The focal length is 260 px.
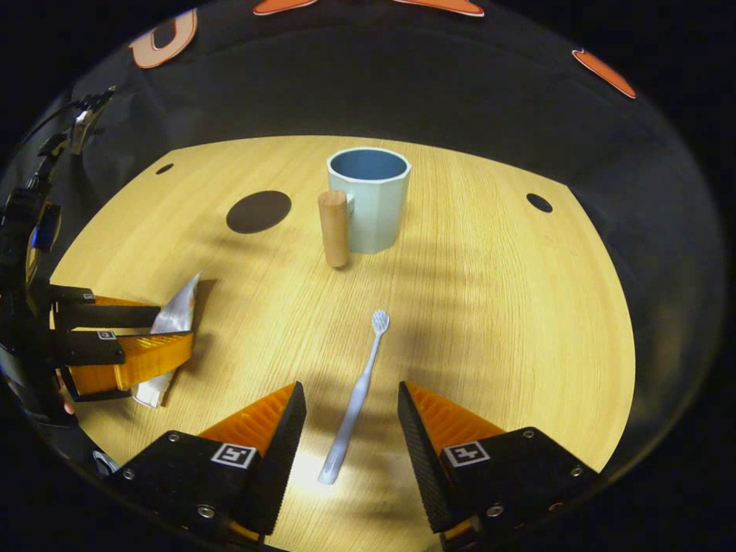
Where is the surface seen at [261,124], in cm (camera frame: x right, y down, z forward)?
(-23.3, -39.9, 43.7)

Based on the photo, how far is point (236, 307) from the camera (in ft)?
0.702

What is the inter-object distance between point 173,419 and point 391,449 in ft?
0.636

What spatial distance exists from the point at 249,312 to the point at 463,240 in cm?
24.7

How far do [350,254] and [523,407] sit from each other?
24.3 cm

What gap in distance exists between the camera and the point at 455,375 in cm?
18.5

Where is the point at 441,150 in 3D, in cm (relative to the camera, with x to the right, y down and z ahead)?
(15.3, -28.6, 43.1)

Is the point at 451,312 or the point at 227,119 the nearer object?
the point at 451,312

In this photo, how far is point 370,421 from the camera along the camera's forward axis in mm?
161

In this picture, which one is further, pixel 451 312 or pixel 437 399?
pixel 451 312

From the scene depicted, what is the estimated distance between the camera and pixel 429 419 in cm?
10.0

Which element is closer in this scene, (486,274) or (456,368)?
(456,368)

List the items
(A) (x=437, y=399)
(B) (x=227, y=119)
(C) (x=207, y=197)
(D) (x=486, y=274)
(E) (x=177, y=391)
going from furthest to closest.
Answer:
1. (B) (x=227, y=119)
2. (C) (x=207, y=197)
3. (D) (x=486, y=274)
4. (E) (x=177, y=391)
5. (A) (x=437, y=399)

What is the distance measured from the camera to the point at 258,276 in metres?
0.237

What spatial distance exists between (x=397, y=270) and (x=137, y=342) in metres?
0.242

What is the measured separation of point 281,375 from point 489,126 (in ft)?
1.746

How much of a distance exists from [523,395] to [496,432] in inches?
5.25

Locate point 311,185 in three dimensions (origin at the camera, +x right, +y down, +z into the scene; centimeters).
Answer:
(-7.9, -15.0, 33.4)

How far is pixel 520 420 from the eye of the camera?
0.155 m

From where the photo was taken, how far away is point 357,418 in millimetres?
161

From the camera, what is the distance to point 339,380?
179 millimetres

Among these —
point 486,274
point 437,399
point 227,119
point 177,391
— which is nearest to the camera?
point 437,399

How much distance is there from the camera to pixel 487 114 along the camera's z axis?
1.046 ft
